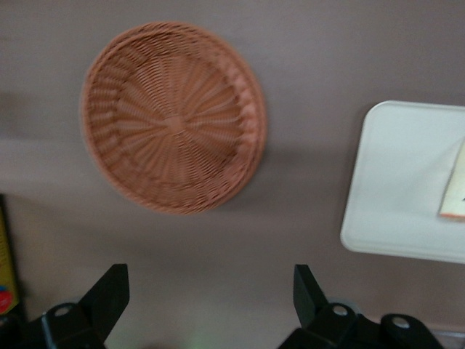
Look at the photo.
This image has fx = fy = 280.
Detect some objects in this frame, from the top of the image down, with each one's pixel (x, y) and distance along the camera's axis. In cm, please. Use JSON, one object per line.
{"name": "brown wicker basket", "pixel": [174, 117], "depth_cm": 47.5}
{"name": "white plastic tray", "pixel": [407, 153], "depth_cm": 46.5}

